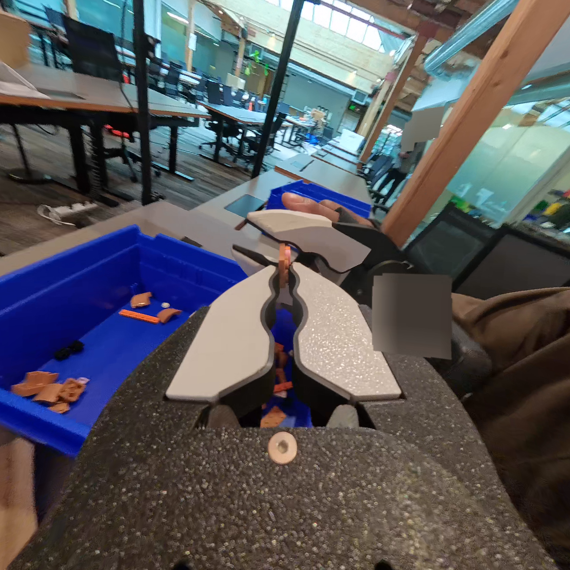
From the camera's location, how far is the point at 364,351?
7.6 cm

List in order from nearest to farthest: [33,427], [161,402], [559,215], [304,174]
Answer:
[161,402] < [33,427] < [304,174] < [559,215]

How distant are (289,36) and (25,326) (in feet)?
4.85

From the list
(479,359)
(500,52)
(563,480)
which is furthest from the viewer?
(500,52)

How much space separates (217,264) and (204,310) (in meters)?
0.23

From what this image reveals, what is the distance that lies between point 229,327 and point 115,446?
0.04 m

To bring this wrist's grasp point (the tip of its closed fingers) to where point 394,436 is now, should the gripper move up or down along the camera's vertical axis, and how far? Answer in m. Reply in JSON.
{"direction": "down", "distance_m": 0.044}

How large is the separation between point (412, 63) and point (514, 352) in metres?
6.38

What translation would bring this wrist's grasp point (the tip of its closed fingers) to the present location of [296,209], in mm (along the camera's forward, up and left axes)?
(36, 47, -10)

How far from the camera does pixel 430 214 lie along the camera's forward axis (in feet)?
12.81

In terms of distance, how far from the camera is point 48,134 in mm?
2684

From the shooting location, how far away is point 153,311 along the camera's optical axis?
0.33 metres

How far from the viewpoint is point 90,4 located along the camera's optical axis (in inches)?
196.29

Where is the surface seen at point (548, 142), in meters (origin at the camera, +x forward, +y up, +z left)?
(2.480, 1.476, -2.736)

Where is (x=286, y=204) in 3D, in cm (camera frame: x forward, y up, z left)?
(18.2, 6.1, -0.1)

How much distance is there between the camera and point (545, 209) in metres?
2.88

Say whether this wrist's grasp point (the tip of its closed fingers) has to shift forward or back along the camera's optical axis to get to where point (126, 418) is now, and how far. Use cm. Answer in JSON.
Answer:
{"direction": "back", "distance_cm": 8.5}

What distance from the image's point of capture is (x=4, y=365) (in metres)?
0.21

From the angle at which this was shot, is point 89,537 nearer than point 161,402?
Yes

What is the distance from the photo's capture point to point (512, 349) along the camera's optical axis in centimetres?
28.1

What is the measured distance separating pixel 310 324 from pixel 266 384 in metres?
0.03

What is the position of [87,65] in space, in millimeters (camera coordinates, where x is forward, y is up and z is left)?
(2108, 1933, 1739)

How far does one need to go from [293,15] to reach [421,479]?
1587 millimetres

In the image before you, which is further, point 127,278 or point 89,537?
point 127,278

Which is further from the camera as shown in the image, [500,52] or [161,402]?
[500,52]

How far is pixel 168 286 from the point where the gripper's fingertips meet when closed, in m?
0.27

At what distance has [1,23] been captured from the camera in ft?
3.45
